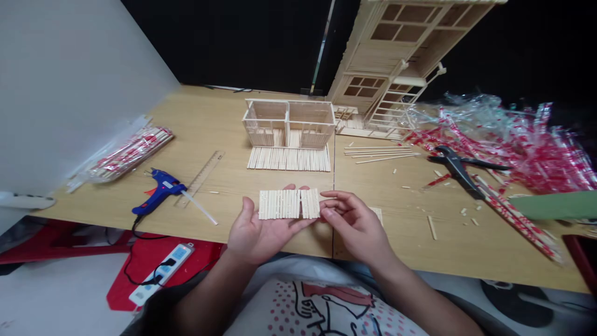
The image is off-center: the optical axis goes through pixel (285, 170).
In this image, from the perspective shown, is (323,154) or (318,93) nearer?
(323,154)

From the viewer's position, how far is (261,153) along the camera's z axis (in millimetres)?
400

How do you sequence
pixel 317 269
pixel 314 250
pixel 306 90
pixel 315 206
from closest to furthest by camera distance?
pixel 315 206, pixel 314 250, pixel 317 269, pixel 306 90

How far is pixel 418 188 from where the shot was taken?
0.362 meters

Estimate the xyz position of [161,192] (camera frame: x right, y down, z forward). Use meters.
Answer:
(-0.273, 0.065, 0.326)

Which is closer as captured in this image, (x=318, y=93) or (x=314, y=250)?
(x=314, y=250)

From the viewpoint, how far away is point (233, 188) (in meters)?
0.351

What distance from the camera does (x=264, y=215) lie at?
237mm

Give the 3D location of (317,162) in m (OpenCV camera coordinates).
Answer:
(0.084, -0.027, 0.387)

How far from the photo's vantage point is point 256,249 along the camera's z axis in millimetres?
216

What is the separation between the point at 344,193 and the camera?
232 millimetres

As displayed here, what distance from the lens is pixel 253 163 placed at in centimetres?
38.4

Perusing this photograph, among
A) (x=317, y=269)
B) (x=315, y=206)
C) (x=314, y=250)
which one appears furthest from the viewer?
(x=317, y=269)

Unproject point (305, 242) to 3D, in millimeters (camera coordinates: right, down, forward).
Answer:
(40, 188, 288)

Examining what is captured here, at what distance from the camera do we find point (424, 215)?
0.328 metres

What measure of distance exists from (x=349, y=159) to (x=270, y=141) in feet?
0.723

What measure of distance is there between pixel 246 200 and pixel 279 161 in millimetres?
181

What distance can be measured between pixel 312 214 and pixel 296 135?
29.5cm

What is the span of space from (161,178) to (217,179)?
4.73 inches

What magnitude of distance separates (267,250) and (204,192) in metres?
0.223

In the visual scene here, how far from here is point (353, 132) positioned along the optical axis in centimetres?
44.7

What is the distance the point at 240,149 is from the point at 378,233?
380mm

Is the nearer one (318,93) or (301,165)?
(301,165)
